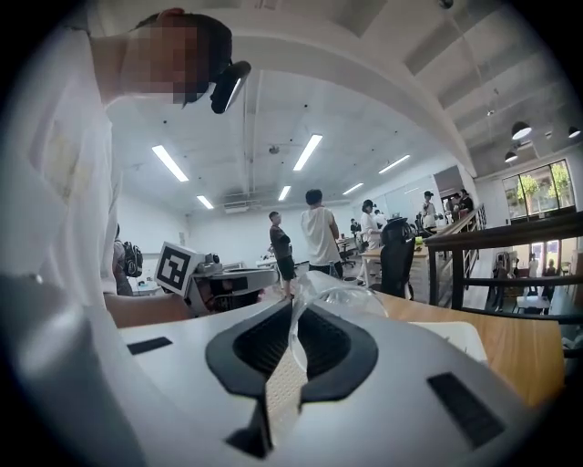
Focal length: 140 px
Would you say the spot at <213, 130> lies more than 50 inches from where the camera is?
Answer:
yes
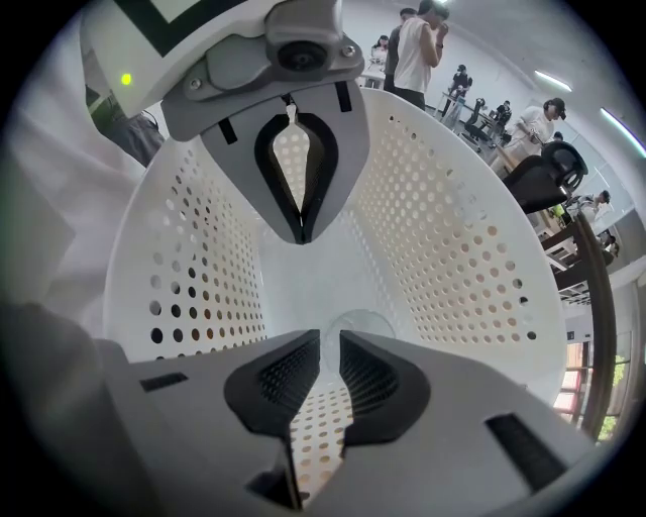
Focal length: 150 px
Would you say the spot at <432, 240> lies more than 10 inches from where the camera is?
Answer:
no
